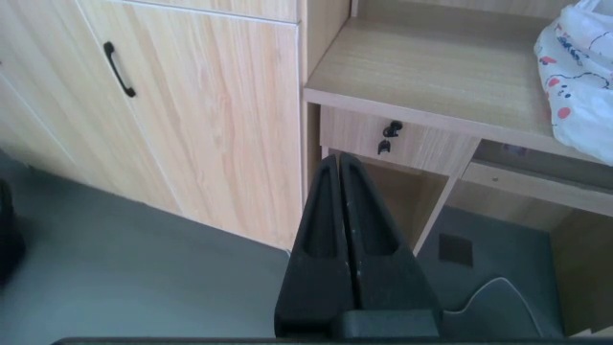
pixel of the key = (389, 139)
